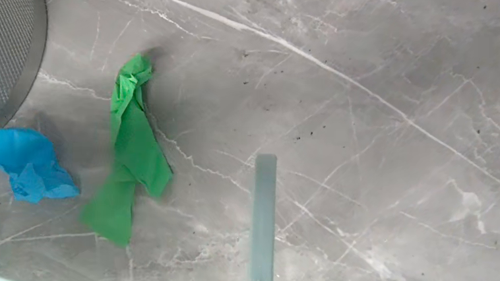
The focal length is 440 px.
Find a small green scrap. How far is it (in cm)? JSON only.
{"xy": [131, 152], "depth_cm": 34.6}
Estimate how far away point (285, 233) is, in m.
0.32
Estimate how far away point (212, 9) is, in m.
0.38
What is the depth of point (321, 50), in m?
0.35
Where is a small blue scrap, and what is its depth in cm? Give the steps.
Pixel: (29, 161)
Edges: (6, 128), (47, 198)
Size in pixels = √((47 - 6)² + (198 - 128)²) = 81 px
True size ≈ 6.7 cm
Depth = focal length · true size / size in pixels = 440 · 6.7 / 81 = 36.4 cm
